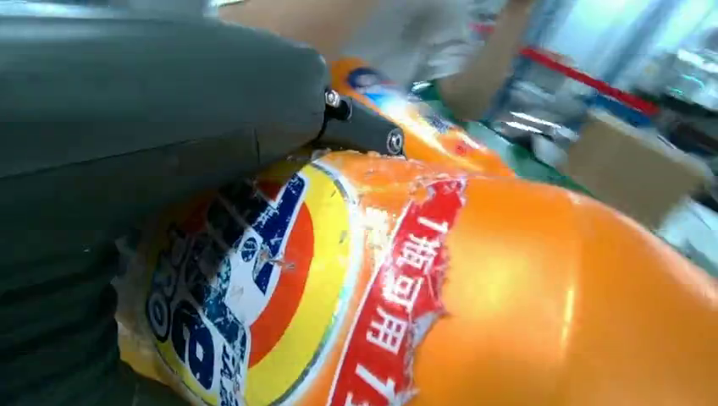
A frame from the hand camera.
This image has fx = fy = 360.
From this vantage point, how far off is point (674,208)?
Maybe 57.0 cm.
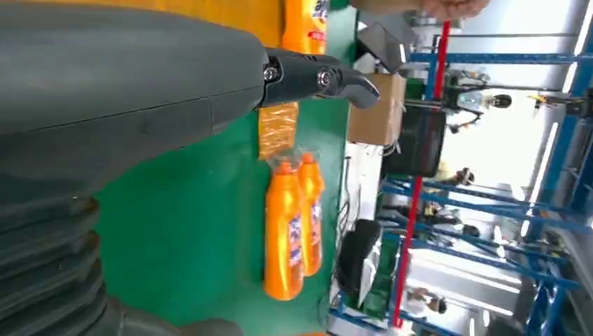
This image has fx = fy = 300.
From this vantage point, how far off is point (210,313)?
Maybe 47.3 cm.
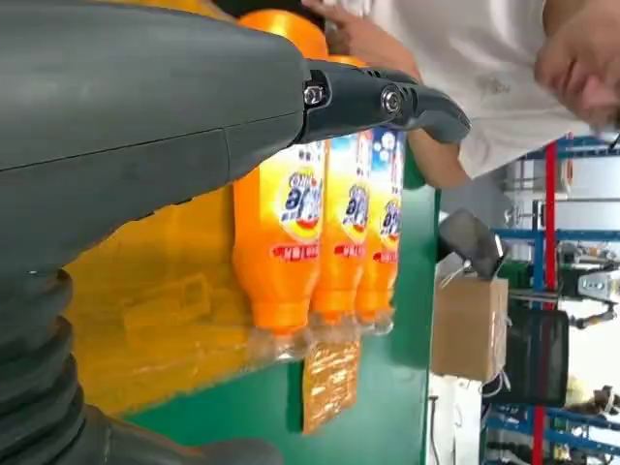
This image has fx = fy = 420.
From this vantage point, how far off is point (447,158)?
Maybe 69.2 cm.
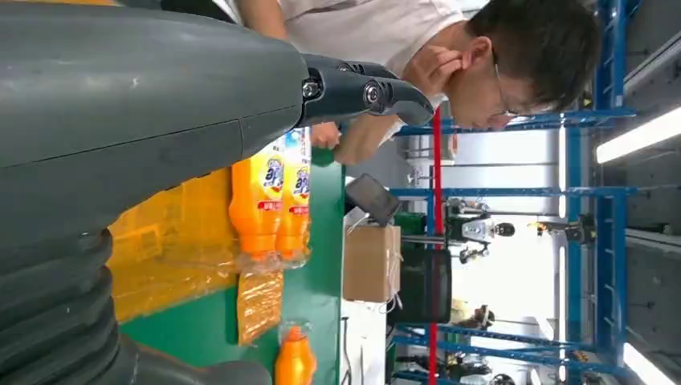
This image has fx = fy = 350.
From this vantage point, how far off is point (297,248)?
Maybe 56.3 cm.
